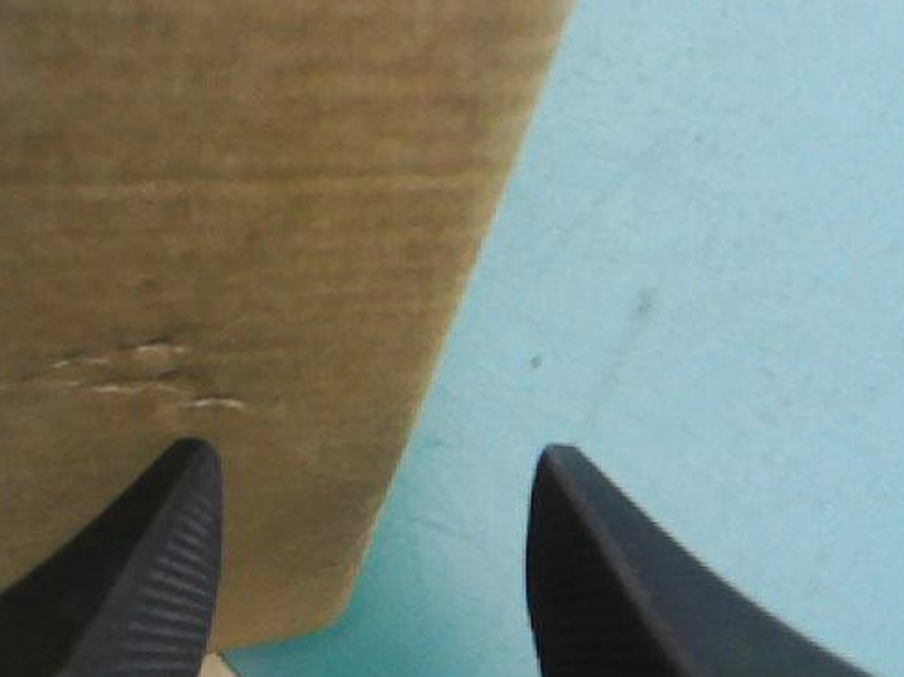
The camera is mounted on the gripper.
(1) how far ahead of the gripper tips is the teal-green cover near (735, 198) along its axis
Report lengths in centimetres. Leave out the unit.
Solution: 17.4
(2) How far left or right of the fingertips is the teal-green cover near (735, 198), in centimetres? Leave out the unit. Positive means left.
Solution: -11.4
